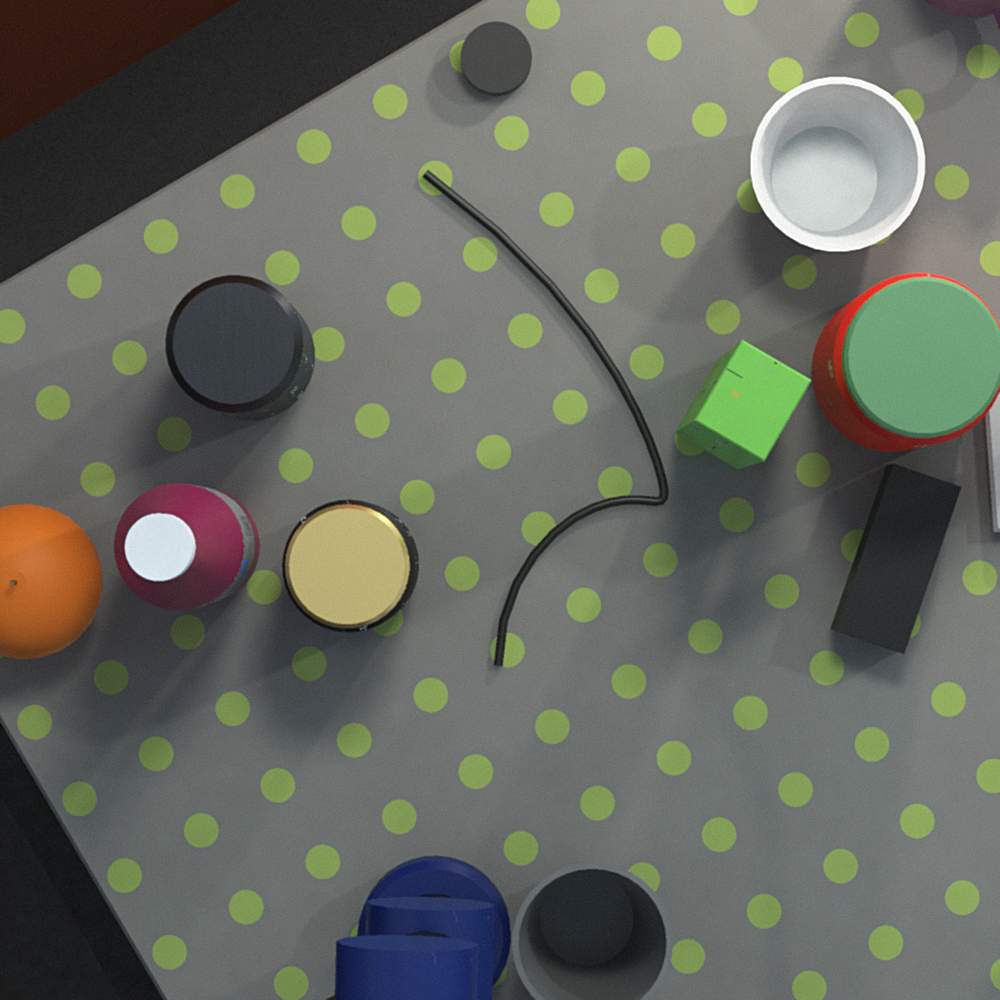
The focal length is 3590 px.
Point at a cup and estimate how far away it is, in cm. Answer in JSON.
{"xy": [837, 164], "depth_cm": 183.1}
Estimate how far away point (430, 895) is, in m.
1.788
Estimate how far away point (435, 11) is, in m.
2.623
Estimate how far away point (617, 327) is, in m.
1.834
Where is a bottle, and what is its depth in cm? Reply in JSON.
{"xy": [186, 546], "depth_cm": 160.2}
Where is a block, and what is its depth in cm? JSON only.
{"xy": [895, 558], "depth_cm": 180.0}
